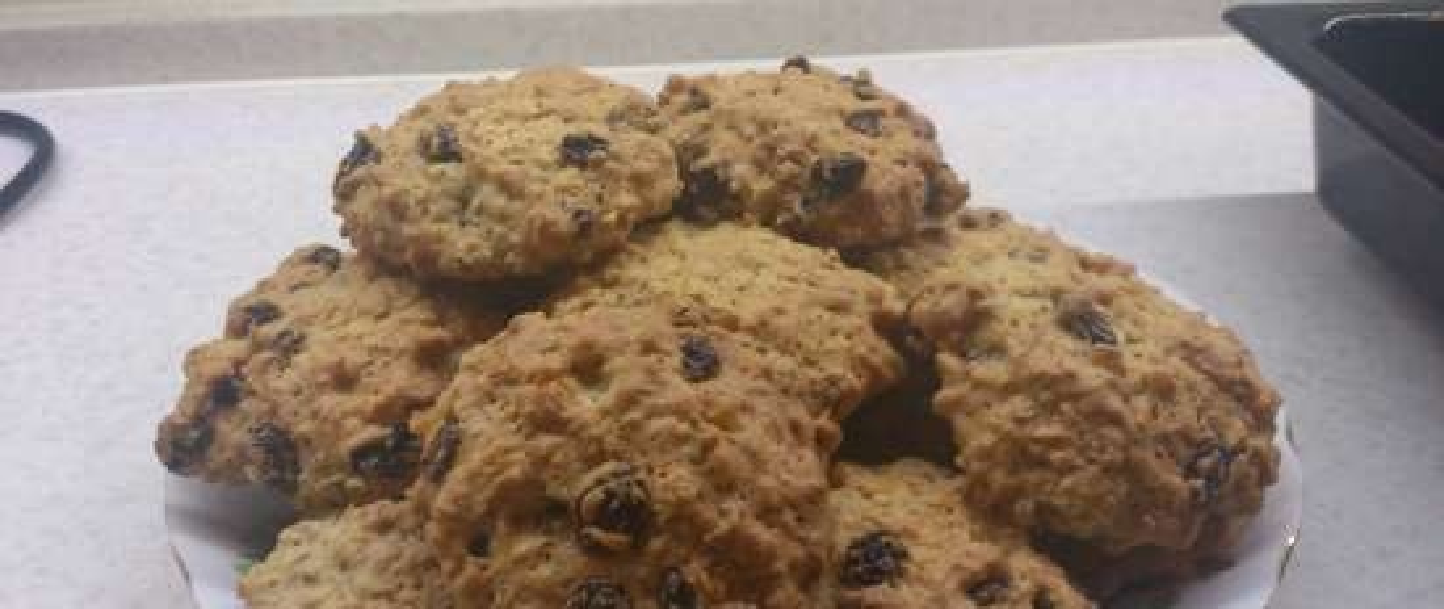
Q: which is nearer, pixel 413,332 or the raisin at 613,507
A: The raisin at 613,507.
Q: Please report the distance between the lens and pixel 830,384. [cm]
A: 38.9cm.
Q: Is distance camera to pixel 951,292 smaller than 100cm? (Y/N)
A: Y.
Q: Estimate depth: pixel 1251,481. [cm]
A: 39.2cm.
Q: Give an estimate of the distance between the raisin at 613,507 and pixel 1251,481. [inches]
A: 4.4in.
